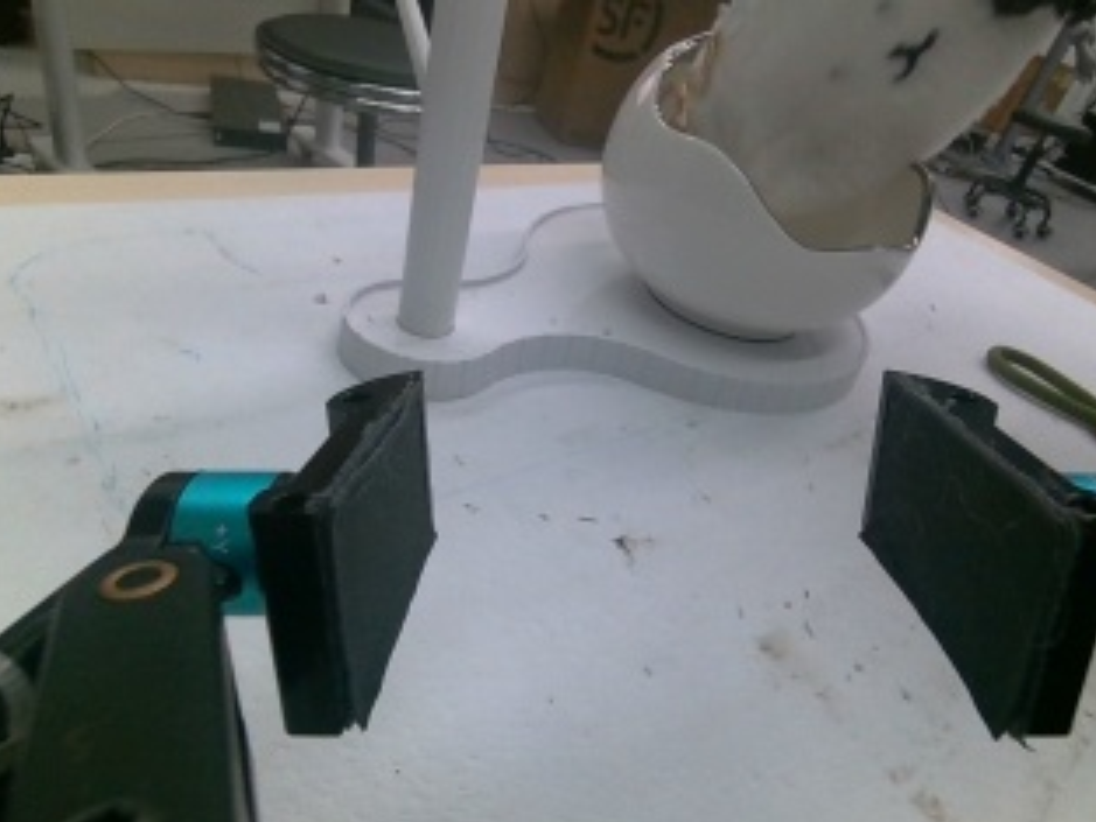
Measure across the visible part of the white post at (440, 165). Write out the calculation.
True size ≈ 1.8 cm
Edge pixels: (419, 162), (478, 171)
Apparent size = sqrt((478 - 419)^2 + (171 - 162)^2) = 60 px
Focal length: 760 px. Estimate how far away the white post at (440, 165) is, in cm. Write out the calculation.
Depth = focal length * true size / apparent size = 760 * 1.8 / 60 = 22.8 cm
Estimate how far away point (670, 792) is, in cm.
17.0
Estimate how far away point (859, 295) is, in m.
0.300
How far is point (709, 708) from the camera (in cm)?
19.0
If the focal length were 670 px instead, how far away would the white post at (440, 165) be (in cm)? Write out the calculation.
Depth = focal length * true size / apparent size = 670 * 1.8 / 60 = 20.1 cm
